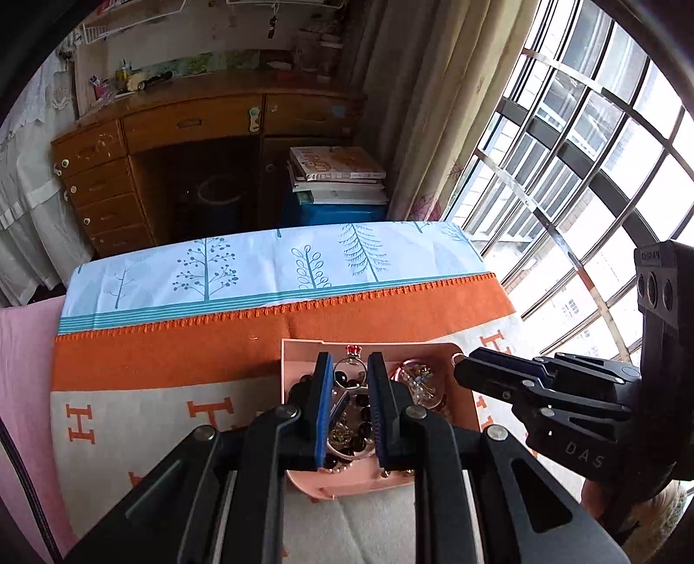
When you look at this picture and think about how far things are from the camera, which would you say is nearer, point (446, 318) or point (157, 458)?
Point (157, 458).
Say whether point (528, 172) sits closer to the lens than point (184, 170) does. Answer yes or no.
Yes.
which one closer to camera, point (308, 79) or point (541, 252)?
Point (541, 252).
Point (253, 82) — depth? Roughly is fine.
25 in.
Not the pixel distance, the real one: how far is point (446, 318) from point (308, 79)? Roughly is fine.
38 in.
I want to know how far point (253, 82) is from point (541, 252). Roughly is fine.
40 in.
